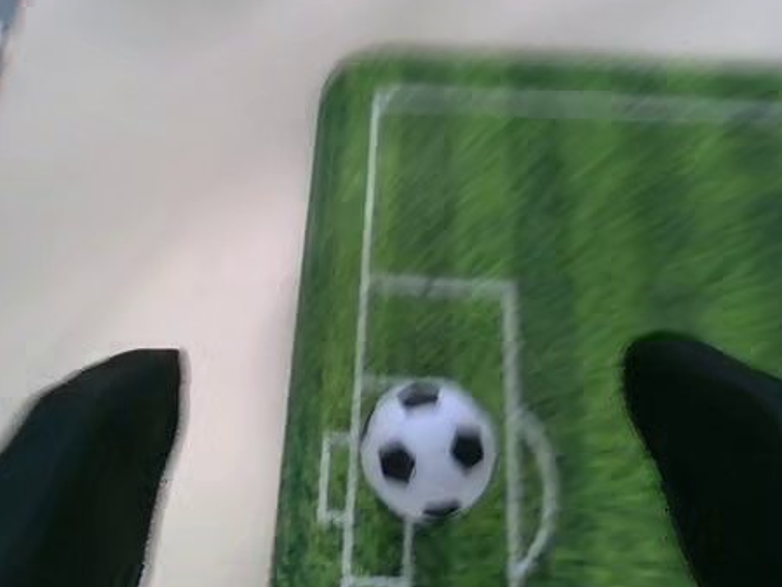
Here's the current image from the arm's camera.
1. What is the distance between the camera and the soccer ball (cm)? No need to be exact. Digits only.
12
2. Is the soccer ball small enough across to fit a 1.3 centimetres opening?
No.
